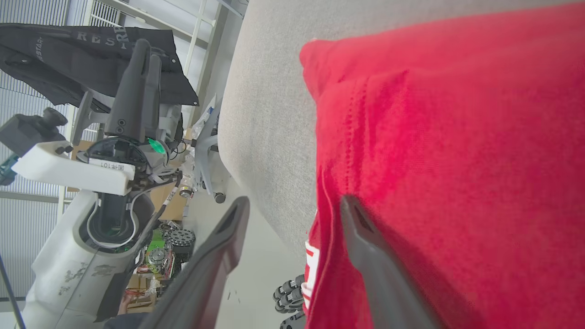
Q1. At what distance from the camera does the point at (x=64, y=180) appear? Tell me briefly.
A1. About 15.6 cm from the camera.

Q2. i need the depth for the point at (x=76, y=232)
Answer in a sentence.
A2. I'd estimate 18.0 cm.

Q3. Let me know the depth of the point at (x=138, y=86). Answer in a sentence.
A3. It's 17.1 cm away.

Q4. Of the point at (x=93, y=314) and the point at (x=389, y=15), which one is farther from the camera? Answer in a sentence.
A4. The more distant is the point at (x=93, y=314).

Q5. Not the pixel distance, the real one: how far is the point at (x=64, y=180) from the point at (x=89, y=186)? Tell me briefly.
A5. Around 1.8 cm, point to point.

